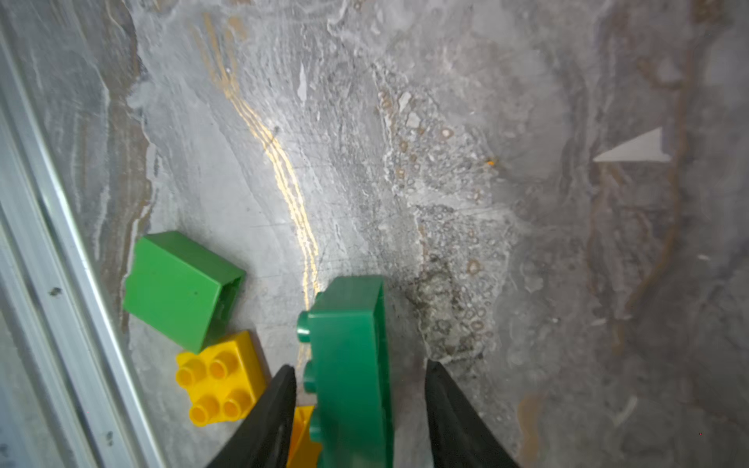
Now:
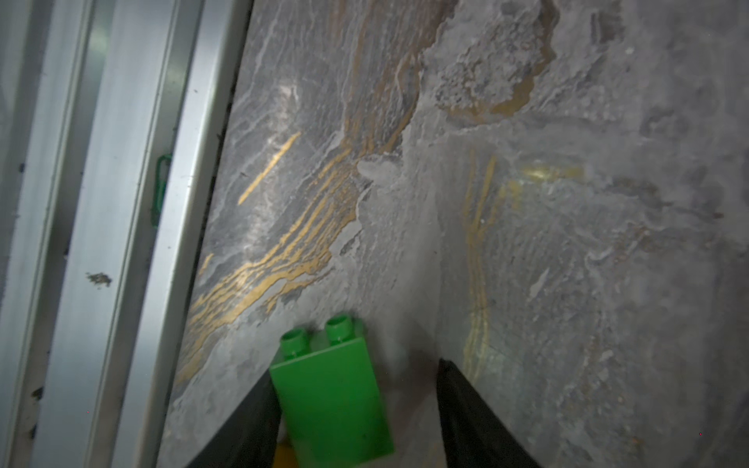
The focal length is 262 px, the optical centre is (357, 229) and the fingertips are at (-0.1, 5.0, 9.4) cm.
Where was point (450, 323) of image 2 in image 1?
[255, 171]
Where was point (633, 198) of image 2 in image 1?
out of view
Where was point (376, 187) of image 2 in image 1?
[147, 109]
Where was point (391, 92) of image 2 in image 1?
[114, 31]
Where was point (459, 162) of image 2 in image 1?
[185, 39]
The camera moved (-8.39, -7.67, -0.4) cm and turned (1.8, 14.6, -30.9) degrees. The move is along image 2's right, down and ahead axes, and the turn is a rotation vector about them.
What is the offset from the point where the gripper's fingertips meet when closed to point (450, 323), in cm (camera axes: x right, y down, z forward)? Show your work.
Same point in image 1: (255, 171)
Lens distortion: small
With the camera's turn undone = (255, 171) rotated by (-1.8, -14.6, 30.9) degrees = (223, 105)
Parallax in x = 223 − 450 = -227 px
Pixels from centre = 223 − 357 = -134 px
Depth = (focal length × move right − pixels from centre × move ahead) ÷ parallax = (262 × (-8.39) − (-134) × (-0.4)) ÷ (-227) = (-2198.18 − 53.6) ÷ (-227) = -2251.78 ÷ (-227) = 9.9 cm
Right of the camera ≈ 3.5 cm
Down from the camera ≈ 3.3 cm
From the fingertips = (right, down, depth) − fingertips = (3.5, 3.3, 9.9) − (-0.1, 5.0, 9.4) = (3.6, -1.7, 0.5) cm
Is that point where the fingertips would close? maybe
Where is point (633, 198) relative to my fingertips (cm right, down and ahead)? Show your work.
Same point in image 1: out of view, so can't triangulate
Depth ≈ 9.8 cm
Right of the camera = (x − centre x) × depth ÷ focal length = (633 − 357) × 9.8 ÷ 262 = 10.3 cm
Down from the camera = (y − centre y) × depth ÷ focal length = (198 − 229) × 9.8 ÷ 262 = -1.2 cm
From the fingertips = (right, down, depth) − fingertips = (10.3, -1.2, 9.8) − (-0.1, 5.0, 9.4) = (10.4, -6.2, 0.4) cm
Is that point where the fingertips would close? no
